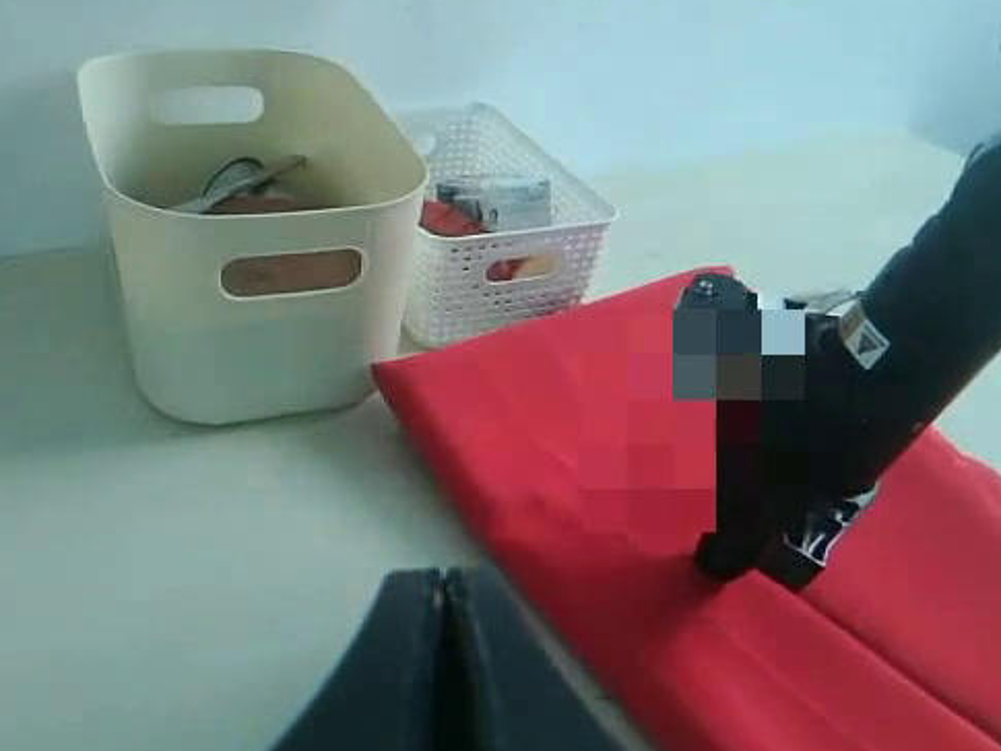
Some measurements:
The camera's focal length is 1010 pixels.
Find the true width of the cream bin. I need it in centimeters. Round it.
17 cm

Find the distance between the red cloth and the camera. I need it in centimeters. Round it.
60 cm

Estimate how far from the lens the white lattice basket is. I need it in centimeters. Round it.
67 cm

